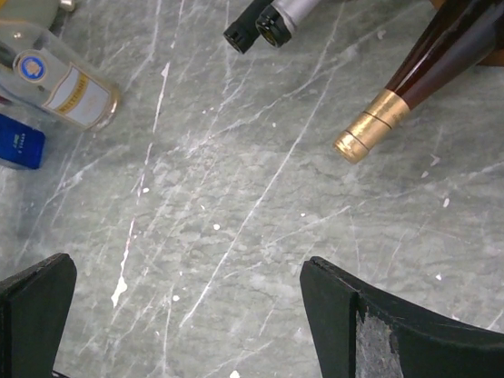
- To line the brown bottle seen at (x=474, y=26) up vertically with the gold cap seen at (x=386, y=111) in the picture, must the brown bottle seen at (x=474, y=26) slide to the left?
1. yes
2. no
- 1. yes
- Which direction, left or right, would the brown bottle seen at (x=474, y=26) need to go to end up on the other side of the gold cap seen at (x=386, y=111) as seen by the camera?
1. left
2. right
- 1. left
